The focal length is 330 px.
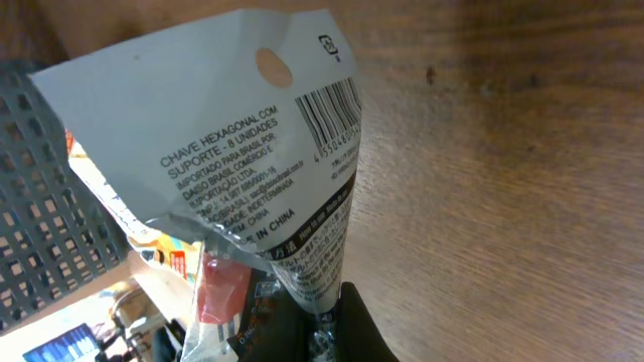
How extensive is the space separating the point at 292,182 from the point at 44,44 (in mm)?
622

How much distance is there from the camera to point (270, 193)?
69mm

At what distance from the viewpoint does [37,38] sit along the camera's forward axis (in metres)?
0.484

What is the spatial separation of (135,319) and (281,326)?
2512 mm

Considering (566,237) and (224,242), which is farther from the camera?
(566,237)

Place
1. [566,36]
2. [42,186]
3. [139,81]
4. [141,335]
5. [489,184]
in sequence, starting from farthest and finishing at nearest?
[141,335] → [42,186] → [489,184] → [566,36] → [139,81]

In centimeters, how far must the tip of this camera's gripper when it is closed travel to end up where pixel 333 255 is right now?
2.4

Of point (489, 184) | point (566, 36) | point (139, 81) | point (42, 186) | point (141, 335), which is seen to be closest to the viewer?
point (139, 81)

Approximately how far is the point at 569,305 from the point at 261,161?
0.107 metres

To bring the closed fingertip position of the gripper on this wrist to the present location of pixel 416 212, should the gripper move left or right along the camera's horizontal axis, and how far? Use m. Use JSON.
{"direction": "right", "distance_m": 0.040}

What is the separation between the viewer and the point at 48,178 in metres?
0.473

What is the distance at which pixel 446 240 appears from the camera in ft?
0.418

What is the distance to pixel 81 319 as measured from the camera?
2319 millimetres

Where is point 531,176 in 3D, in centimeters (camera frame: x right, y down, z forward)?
(6.4, -0.1, 9.7)

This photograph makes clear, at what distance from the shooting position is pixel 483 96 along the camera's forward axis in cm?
9.9

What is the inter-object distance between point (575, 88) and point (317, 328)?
0.288 feet

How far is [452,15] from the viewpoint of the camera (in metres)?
0.097

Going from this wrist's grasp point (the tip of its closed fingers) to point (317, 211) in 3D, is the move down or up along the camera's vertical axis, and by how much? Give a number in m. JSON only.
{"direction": "up", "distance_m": 0.028}

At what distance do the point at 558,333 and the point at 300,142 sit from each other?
0.358 feet

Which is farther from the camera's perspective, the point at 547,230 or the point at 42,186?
the point at 42,186

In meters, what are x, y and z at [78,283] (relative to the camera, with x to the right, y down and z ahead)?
(-0.391, 0.168, 0.527)

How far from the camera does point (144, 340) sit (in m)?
1.948

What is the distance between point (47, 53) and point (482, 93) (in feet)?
2.070

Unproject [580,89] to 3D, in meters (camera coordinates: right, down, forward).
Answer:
(0.066, -0.023, 0.082)

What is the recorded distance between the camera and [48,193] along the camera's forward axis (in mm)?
477

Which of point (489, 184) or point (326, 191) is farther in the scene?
point (489, 184)

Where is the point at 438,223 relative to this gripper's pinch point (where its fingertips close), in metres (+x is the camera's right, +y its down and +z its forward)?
(0.047, -0.018, 0.033)
